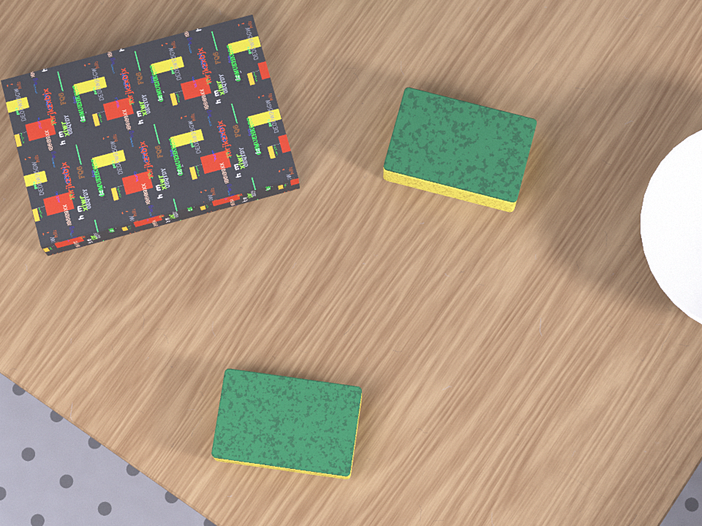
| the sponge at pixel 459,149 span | 0.4 ft. |
